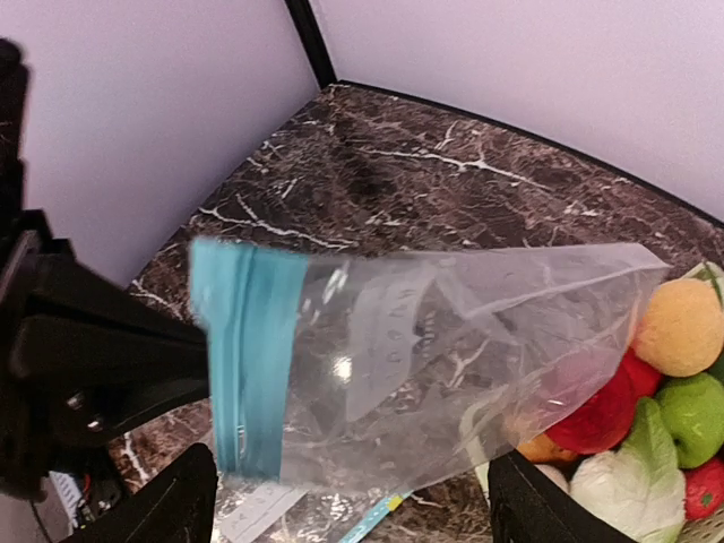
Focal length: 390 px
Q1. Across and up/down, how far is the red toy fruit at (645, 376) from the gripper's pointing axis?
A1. 23.4 cm to the right and 9.2 cm down

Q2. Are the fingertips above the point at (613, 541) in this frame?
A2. yes

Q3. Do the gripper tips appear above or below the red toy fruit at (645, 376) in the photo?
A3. below

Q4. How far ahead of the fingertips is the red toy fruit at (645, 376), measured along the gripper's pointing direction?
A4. 12.0 cm

